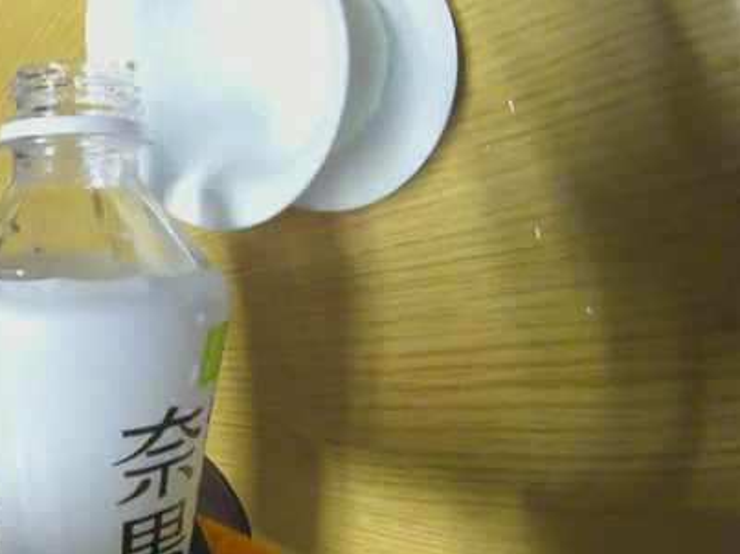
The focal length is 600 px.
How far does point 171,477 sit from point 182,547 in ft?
0.08

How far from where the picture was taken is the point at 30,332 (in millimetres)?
75

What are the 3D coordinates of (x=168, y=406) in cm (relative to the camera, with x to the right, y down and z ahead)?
(-3.2, 2.5, 9.1)

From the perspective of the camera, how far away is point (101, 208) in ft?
0.30

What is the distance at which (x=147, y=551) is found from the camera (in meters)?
0.10

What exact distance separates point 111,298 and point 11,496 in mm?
45

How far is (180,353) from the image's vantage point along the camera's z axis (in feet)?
0.30

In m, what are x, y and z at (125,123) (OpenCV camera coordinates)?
(-0.041, -0.031, 0.094)

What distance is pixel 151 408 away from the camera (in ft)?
0.29

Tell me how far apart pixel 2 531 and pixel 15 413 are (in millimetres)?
31

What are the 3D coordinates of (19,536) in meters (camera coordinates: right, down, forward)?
(-0.057, 0.055, 0.082)

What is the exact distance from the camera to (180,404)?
3.67 inches

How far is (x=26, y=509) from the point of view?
0.266 ft

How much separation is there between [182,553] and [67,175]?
3.53 inches

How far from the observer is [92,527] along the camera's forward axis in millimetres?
86

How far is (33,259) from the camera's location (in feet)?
0.26
